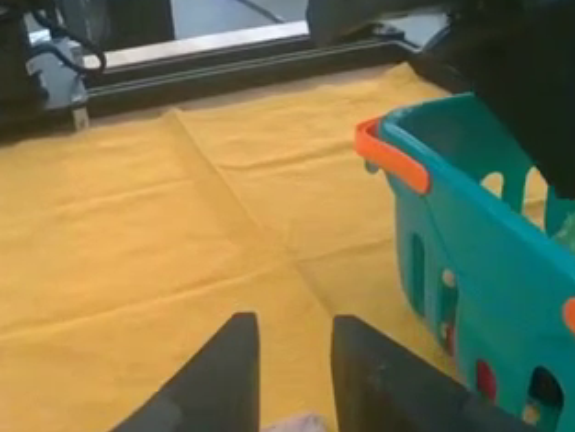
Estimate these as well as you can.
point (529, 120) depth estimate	241 millimetres.
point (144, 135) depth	467 millimetres.
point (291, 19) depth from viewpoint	3623 millimetres.
